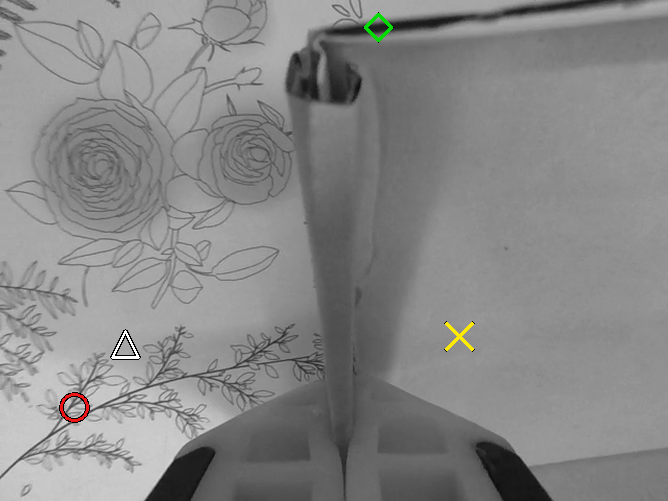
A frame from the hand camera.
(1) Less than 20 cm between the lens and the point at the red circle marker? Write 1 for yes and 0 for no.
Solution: 1
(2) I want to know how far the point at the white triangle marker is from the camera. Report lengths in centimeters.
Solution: 12.2 cm
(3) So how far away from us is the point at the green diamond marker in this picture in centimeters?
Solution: 11.5 cm
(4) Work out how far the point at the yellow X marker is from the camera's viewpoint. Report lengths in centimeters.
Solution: 12.1 cm
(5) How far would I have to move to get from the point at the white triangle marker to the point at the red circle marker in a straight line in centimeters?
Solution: 2.6 cm
